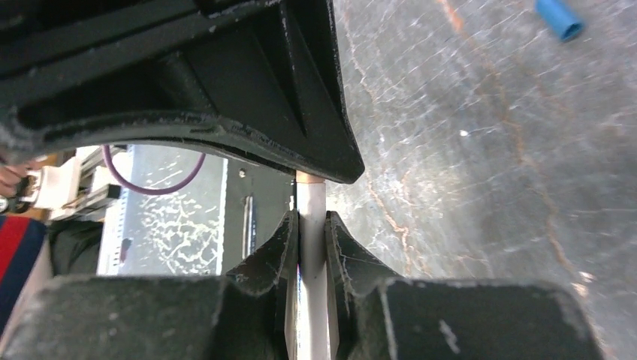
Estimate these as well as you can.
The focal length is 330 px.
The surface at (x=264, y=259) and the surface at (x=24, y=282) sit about one hundred centimetres from each other.
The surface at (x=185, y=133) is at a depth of nine centimetres.
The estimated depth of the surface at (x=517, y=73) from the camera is twenty-one centimetres.
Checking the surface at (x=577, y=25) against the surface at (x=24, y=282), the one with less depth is the surface at (x=577, y=25).
